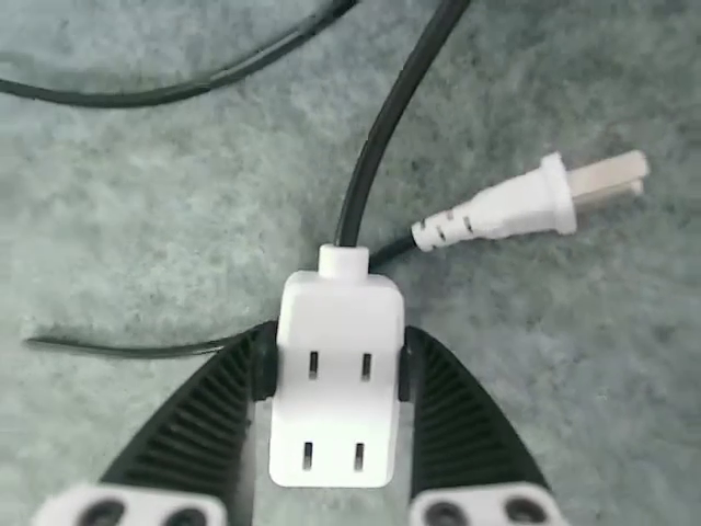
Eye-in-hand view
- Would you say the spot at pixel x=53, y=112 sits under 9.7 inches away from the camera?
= yes
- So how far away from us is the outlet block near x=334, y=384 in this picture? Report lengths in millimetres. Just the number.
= 119
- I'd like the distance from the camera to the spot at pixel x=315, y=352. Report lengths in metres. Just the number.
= 0.12
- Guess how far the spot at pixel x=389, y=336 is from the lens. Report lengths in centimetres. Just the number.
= 12
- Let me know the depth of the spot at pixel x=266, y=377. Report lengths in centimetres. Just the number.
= 11
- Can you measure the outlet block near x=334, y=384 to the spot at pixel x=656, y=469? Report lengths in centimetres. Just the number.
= 10
